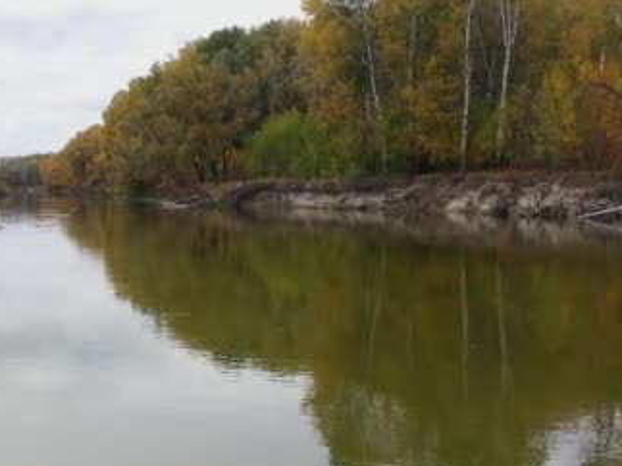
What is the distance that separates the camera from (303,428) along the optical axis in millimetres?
10735

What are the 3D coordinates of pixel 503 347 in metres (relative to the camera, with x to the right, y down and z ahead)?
(3.31, 1.99, 15.61)

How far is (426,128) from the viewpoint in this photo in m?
60.3

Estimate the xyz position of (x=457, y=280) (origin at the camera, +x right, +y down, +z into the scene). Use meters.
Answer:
(4.04, 1.32, 24.94)

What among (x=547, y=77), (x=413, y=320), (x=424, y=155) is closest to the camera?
(x=413, y=320)

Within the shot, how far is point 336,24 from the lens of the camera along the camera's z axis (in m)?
59.9

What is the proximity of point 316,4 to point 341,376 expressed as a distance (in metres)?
49.3

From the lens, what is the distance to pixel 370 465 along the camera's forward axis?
944 centimetres

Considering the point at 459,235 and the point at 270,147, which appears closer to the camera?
the point at 459,235

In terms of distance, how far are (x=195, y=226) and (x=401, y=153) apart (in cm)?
1778

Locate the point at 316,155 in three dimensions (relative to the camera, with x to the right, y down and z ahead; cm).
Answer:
(43, -649, 7299)

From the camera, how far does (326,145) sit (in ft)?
233

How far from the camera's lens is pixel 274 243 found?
127 feet

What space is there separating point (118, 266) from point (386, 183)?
37.7 m

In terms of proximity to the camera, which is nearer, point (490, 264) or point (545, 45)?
point (490, 264)

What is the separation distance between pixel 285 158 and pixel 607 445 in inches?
2717

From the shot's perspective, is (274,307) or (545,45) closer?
(274,307)

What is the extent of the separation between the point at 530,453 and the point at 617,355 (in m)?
5.86

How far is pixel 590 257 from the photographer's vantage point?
30.9 meters

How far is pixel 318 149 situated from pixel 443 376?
59953 millimetres

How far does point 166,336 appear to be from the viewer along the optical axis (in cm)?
1664

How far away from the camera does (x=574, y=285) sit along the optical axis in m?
23.6

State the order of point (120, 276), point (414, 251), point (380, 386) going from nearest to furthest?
point (380, 386) < point (120, 276) < point (414, 251)
